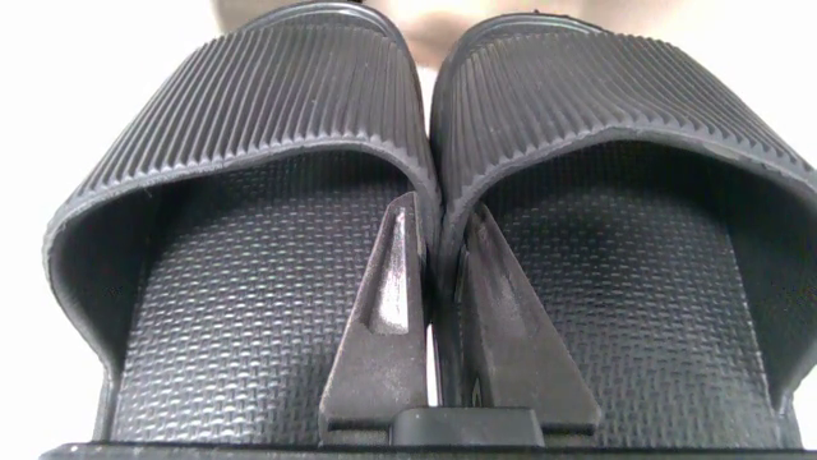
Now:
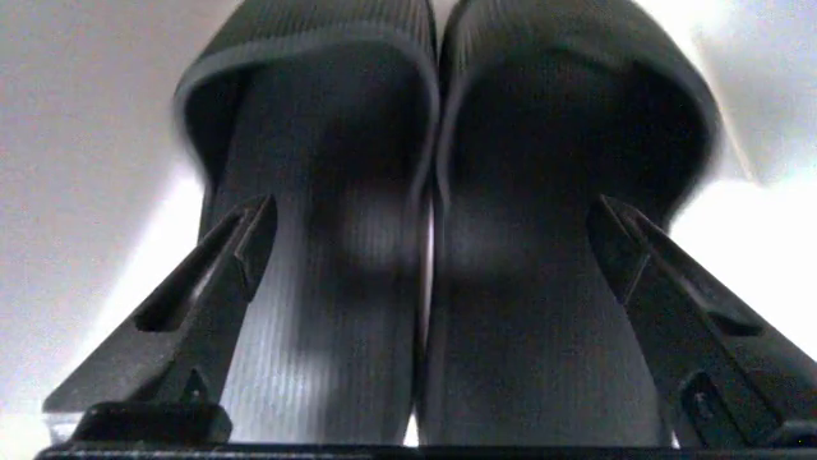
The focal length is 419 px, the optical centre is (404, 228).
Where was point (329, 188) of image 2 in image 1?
out of view
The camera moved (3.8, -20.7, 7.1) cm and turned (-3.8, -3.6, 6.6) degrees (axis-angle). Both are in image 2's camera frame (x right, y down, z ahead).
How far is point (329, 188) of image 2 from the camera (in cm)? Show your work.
Match in image 1: out of view, so can't triangulate
Estimated depth ~ 16.6 cm
